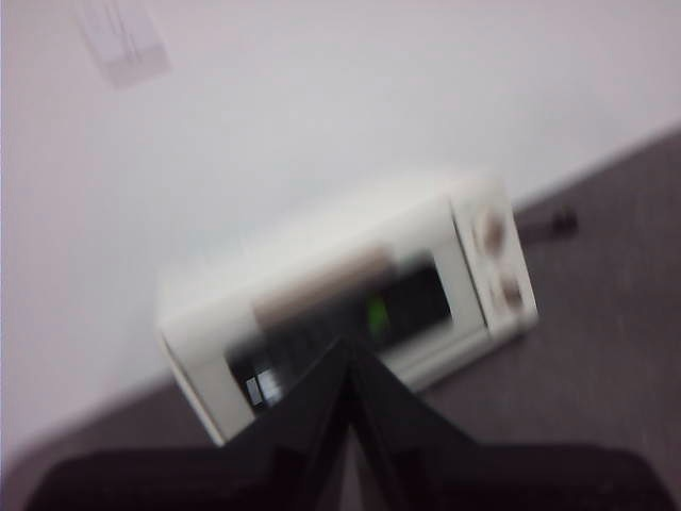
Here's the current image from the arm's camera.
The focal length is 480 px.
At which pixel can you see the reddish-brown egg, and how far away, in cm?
can't see any reddish-brown egg
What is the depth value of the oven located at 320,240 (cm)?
47.7
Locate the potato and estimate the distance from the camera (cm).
not in frame
